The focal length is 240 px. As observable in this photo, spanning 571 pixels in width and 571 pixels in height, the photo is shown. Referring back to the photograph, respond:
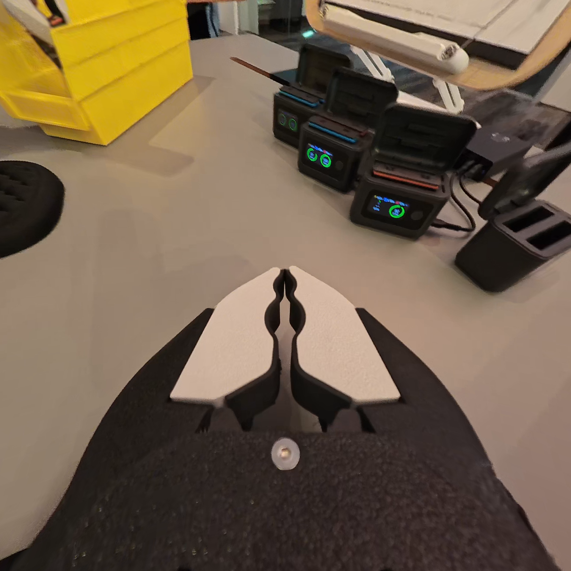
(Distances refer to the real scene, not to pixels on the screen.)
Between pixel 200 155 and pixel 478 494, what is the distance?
0.358 meters

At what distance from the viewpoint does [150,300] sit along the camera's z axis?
184mm

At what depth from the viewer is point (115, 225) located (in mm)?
225

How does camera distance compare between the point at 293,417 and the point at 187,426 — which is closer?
the point at 187,426

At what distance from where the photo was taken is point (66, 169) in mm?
267

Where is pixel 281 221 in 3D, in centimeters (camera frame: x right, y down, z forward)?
(-0.4, -6.6, 24.4)

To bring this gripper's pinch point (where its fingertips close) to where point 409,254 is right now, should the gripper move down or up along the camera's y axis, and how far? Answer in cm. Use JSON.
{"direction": "up", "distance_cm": 2.1}

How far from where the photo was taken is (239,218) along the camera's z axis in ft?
0.796

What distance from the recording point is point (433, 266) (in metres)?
0.222

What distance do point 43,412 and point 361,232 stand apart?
0.894 feet

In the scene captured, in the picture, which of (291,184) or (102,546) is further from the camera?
(291,184)

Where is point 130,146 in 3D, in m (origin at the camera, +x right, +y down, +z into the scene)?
(-0.197, -0.176, 0.303)

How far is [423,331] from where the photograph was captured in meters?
0.184

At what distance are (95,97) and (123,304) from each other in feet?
0.839

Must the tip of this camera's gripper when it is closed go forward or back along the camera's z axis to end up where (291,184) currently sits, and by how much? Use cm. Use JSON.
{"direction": "forward", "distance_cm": 13.6}

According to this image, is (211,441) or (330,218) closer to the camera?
(211,441)

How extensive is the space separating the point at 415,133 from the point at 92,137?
1.177 feet

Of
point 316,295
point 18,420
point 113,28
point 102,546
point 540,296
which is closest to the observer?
point 102,546

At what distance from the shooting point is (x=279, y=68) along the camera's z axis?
1.674 feet

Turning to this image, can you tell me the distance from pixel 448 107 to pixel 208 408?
49.0 cm

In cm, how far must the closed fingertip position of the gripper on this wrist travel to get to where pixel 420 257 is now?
15.4

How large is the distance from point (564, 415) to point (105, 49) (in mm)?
524

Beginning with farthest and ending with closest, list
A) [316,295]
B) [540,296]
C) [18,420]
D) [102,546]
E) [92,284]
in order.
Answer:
[540,296], [92,284], [18,420], [316,295], [102,546]

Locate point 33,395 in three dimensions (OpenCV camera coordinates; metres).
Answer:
(-0.150, 0.066, 0.143)

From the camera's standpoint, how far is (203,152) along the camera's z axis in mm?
307

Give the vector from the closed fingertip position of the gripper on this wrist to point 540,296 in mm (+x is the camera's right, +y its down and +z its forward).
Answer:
(224, 18, 66)

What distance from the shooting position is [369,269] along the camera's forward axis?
21.5 centimetres
